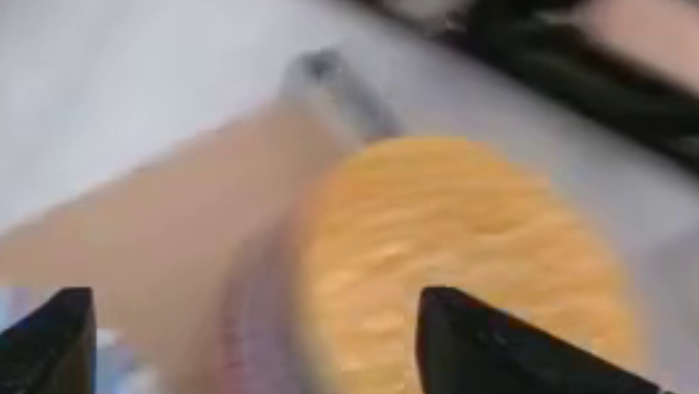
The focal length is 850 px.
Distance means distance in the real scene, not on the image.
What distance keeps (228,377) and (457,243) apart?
10.2cm

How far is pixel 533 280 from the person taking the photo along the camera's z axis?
29.0 centimetres

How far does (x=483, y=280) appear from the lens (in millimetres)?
281

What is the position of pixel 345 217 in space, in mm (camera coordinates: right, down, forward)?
(-3, 6, 267)

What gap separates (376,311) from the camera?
0.259 metres

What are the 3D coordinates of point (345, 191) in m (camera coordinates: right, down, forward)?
(-0.003, -0.002, 0.271)

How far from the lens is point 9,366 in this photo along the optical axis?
0.251 feet

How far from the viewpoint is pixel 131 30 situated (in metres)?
0.631

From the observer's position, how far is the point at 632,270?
704mm

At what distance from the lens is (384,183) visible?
0.279 meters

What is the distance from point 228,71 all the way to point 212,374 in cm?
33.0

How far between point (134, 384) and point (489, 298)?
0.125 meters

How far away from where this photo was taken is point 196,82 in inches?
24.84

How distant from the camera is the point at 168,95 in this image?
0.615 meters

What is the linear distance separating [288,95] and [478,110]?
306 millimetres

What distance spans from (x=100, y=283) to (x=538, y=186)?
0.187m

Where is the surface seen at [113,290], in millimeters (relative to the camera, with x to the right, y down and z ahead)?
(-105, 42, 365)
